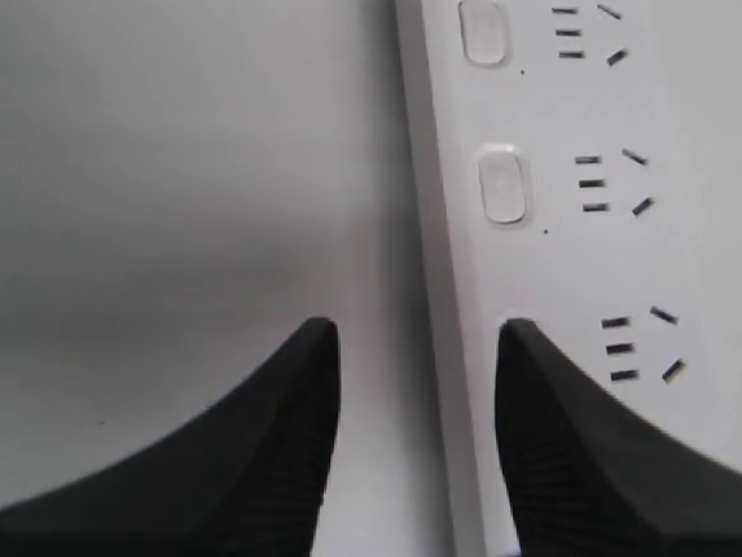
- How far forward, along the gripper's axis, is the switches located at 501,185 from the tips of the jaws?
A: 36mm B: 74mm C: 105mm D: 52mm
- D
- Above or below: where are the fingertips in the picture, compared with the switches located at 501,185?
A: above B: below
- B
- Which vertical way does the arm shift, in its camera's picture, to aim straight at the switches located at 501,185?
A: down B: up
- B
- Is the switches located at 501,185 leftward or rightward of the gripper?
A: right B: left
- A
